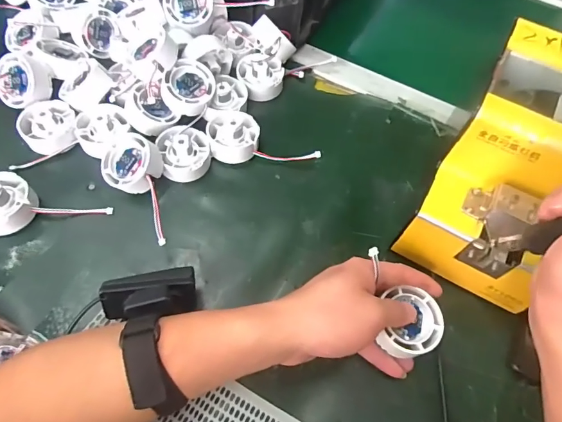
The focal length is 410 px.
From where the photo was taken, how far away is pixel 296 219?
0.396 metres

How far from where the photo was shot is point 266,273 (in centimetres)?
37.2

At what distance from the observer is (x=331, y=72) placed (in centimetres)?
50.7

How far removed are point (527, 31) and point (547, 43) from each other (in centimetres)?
1.8

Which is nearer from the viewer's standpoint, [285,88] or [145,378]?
[145,378]

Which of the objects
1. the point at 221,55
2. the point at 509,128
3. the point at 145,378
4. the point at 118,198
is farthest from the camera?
the point at 221,55

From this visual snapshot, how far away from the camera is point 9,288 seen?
1.125 ft

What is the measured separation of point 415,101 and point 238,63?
21.7 cm

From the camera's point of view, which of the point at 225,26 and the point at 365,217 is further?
the point at 225,26

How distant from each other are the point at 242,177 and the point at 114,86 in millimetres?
170

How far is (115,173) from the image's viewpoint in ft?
1.270

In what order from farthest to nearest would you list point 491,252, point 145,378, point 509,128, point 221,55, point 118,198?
point 221,55 → point 118,198 → point 491,252 → point 509,128 → point 145,378

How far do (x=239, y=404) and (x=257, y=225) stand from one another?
15.7 cm

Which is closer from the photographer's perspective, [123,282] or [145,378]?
[145,378]

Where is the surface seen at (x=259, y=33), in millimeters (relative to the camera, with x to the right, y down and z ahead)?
(-25, -210, 478)

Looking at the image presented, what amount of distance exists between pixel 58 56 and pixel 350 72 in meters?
0.336

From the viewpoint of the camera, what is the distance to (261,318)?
27.4 cm

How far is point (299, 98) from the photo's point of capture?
1.636 feet

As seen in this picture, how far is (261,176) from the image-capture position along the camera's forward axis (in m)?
0.425

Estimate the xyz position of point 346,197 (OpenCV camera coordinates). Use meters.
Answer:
(0.066, -0.014, 0.413)

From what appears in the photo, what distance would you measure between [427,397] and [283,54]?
0.377 m

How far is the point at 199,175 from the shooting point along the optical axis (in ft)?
1.352

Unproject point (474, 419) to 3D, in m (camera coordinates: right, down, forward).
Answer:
(0.153, 0.165, 0.326)
